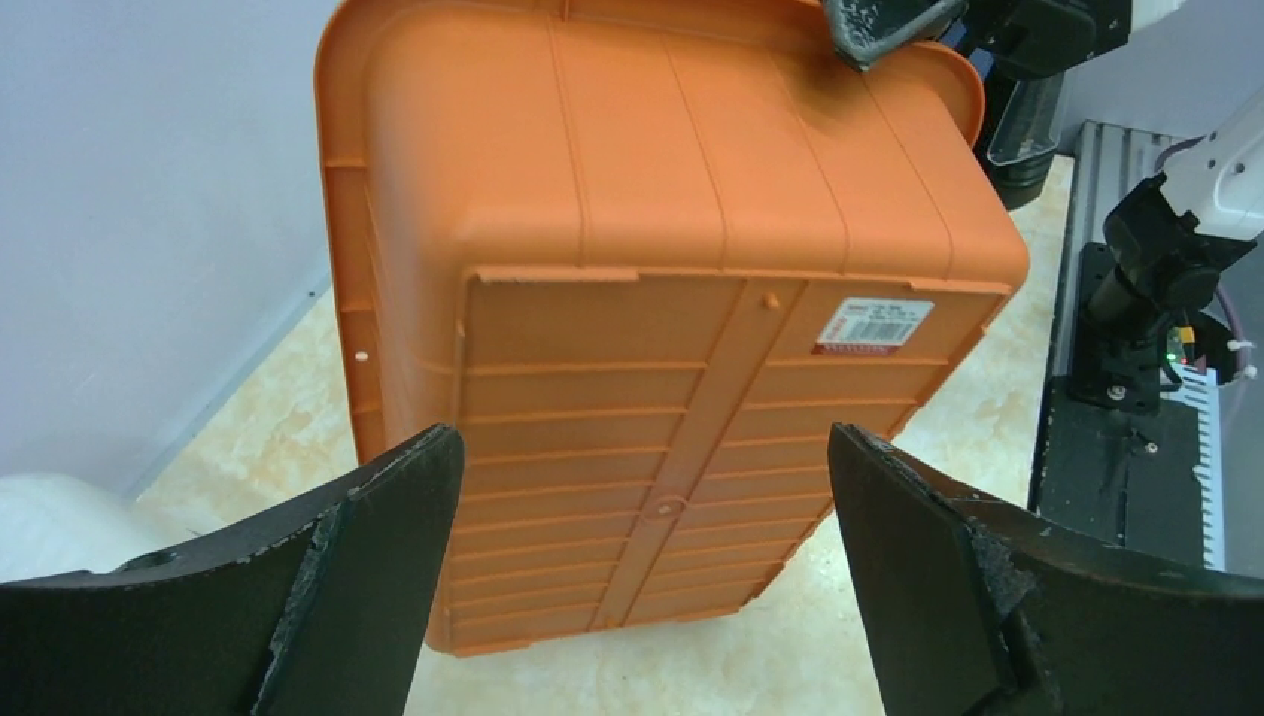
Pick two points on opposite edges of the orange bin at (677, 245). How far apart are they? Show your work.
True size ≈ 27.2 cm
Opposite edges: (342, 334), (1026, 265)
Size in pixels = sqrt((1026 - 342)^2 + (334 - 265)^2) = 687 px
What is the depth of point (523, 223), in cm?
17.1
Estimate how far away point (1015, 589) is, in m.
0.07
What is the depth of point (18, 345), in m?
0.47
